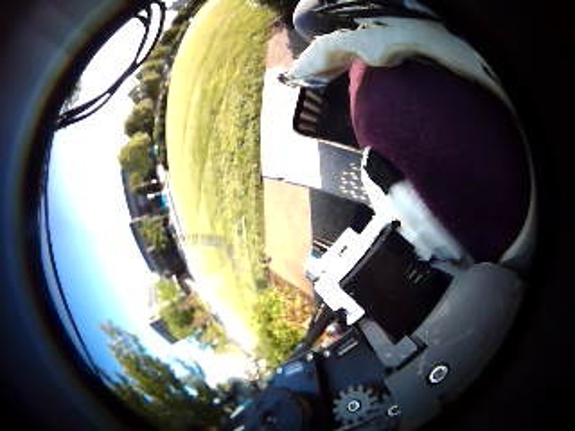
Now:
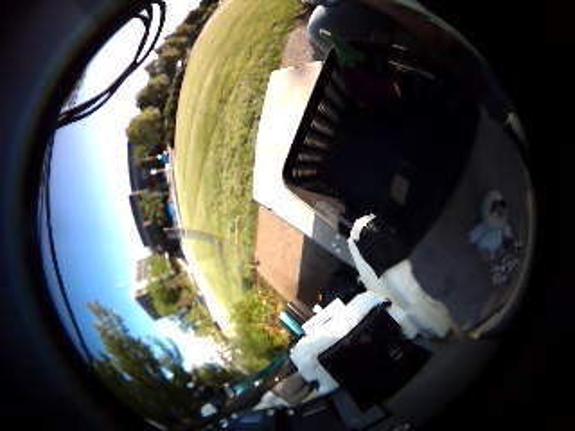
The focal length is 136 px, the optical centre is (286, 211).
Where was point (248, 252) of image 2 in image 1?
[258, 250]
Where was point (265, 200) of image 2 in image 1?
[276, 173]
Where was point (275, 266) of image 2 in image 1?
[288, 258]
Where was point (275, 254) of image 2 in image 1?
[286, 244]
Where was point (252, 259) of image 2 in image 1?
[263, 257]
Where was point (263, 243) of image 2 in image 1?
[272, 236]
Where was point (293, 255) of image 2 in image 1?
[305, 241]
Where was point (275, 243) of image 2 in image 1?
[285, 233]
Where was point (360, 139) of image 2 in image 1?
[342, 100]
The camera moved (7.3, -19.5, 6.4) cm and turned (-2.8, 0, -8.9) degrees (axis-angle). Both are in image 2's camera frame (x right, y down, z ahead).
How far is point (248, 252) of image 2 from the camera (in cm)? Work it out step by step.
In image 1: (258, 250)
Lens distortion: small
Corrected for the turn = (258, 250) rotated by (2.8, 0, 8.9) degrees = (253, 238)
Disparity in y = 238 − 252 = -14 px
Pixels from centre = 238 − 211 = 27 px
Depth = (focal length × move down − pixels from centre × move ahead) ÷ disparity = (136 × (-19.5) − 27 × 6.4) ÷ (-14) = (-2652 − 172.8) ÷ (-14) = -2824.8 ÷ (-14) = 201.8 cm
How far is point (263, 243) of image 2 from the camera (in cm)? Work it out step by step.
In image 1: (272, 236)
Lens distortion: small
Corrected for the turn = (272, 236) rotated by (2.8, 0, 8.9) degrees = (269, 227)
Disparity in y = 227 − 243 = -16 px
Pixels from centre = 227 − 211 = 16 px
Depth = (focal length × move down − pixels from centre × move ahead) ÷ disparity = (136 × (-19.5) − 16 × 6.4) ÷ (-16) = (-2652 − 102.4) ÷ (-16) = -2754.4 ÷ (-16) = 172.2 cm
